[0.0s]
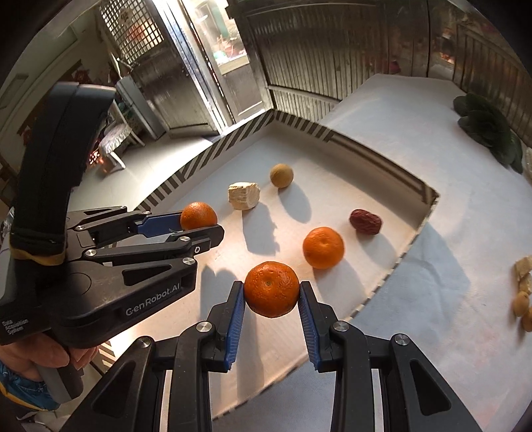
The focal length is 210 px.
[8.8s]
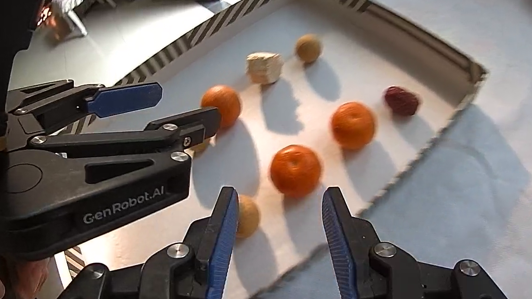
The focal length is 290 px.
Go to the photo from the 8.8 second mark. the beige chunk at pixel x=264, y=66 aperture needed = 2.9 cm
